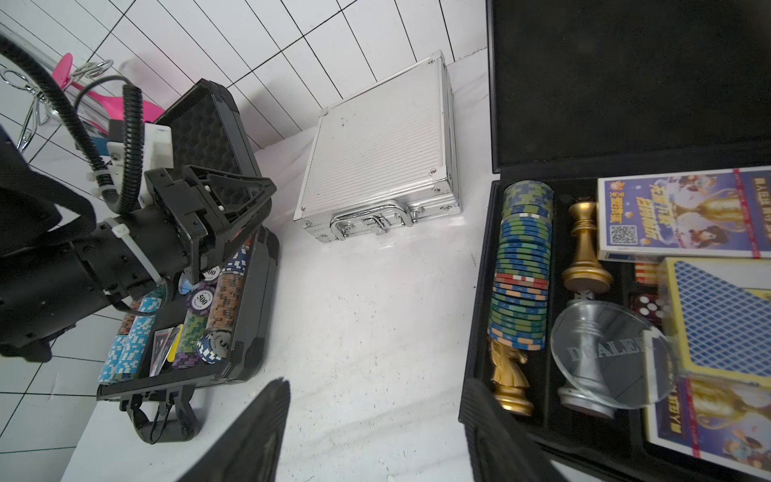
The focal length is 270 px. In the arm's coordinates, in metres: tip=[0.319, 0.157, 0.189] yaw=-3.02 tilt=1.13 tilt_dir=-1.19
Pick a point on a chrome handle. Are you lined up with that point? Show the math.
Chrome handle: at (372, 217)
Where the gripper would land if it went straight down: (479, 420)
Offset right in the picture ≈ -0.083 m
Offset up in the picture ≈ 0.204 m
Picture right, in the arm's axes = (cos(yaw), sin(yaw)) = (cos(-3.02), sin(-3.02)) = (-0.993, -0.121)
Picture up, in the arm's axes = (-sin(yaw), cos(yaw)) = (0.121, -0.993)
Move = offset right · picture right + offset up · picture up = -0.083 · (-0.993, -0.121) + 0.204 · (0.121, -0.993) = (0.107, -0.193) m
New position = tip + move = (0.319, 0.157) + (0.107, -0.193) = (0.426, -0.036) m
Distance to move = √(0.107² + (-0.193)²) = 0.221 m
Lined up (within 0.02 m)? 0.221 ≥ 0.02, so no
